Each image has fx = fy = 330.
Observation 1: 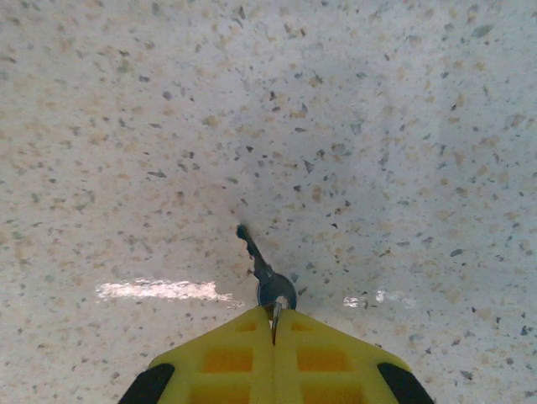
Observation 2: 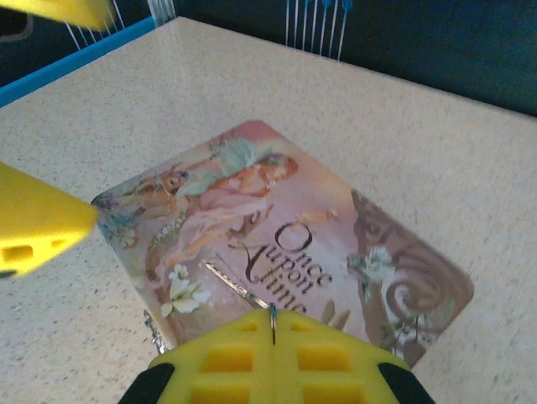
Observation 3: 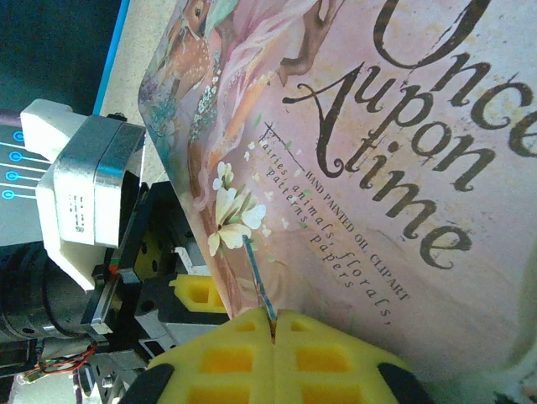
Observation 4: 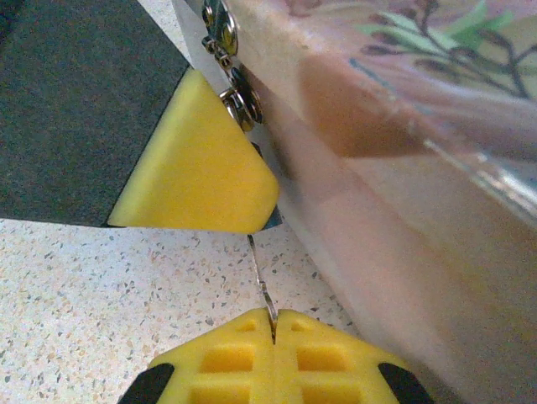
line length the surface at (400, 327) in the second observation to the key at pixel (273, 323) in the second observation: 5.8 inches.
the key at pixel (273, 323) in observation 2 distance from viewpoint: 3.2 inches.
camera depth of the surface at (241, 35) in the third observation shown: 5.2 inches.
